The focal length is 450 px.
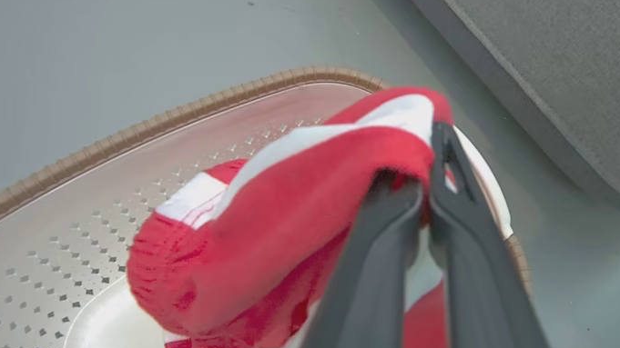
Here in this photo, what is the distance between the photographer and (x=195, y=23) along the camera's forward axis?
1.637 ft

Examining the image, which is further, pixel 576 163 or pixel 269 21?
pixel 269 21

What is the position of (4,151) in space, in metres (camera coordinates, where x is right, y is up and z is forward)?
(-0.257, 0.022, 0.438)

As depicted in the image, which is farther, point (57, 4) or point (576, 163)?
point (57, 4)

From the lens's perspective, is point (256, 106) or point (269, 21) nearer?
point (256, 106)

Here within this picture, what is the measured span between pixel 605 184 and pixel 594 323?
149 mm

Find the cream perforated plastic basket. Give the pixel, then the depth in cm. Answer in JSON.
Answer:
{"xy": [10, 308], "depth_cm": 29.3}

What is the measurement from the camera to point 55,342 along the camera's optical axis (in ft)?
1.099

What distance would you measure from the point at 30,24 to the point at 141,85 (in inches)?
5.12

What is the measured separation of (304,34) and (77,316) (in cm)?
33.0

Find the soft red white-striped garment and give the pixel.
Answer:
(266,208)

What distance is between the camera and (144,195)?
0.321m

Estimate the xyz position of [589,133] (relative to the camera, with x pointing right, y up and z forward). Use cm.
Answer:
(22.6, 3.0, 32.5)

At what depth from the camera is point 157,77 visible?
473 mm

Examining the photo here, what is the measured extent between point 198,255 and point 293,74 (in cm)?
19.3

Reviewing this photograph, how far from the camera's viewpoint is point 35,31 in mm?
482

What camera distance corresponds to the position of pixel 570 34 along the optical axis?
0.292 metres

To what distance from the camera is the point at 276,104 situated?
319 millimetres

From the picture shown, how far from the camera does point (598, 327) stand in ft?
1.329
